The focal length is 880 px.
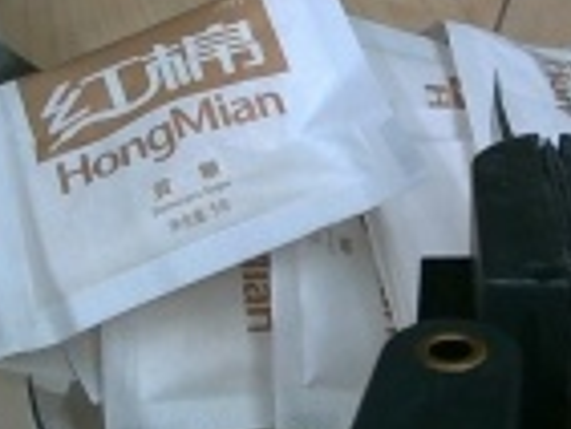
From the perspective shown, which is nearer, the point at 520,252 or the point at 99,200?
the point at 520,252

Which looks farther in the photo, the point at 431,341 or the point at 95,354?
the point at 95,354

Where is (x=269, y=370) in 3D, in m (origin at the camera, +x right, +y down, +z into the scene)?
(-0.002, 0.025, 0.145)

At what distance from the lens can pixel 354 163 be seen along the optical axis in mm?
141

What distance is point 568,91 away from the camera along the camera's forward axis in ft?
0.580

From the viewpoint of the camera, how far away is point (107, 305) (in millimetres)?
138

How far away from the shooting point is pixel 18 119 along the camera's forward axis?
0.156 meters

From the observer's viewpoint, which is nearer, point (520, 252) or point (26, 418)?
point (520, 252)

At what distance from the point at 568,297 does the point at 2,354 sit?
0.294 feet

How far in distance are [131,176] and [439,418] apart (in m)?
0.091

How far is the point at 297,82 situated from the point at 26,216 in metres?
0.047

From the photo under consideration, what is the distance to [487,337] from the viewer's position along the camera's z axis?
0.234 ft

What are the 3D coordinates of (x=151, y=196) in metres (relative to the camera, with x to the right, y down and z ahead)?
(-0.020, -0.003, 0.142)

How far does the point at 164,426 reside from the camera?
14.0cm

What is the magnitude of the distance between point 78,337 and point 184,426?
0.021 meters

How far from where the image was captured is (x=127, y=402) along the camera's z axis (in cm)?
14.0

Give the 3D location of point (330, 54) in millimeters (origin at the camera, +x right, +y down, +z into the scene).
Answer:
(8, -27, 151)

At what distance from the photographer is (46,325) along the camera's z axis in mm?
139

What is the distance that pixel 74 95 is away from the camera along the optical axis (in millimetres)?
154

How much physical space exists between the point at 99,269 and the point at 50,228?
11mm

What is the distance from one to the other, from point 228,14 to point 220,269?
46mm
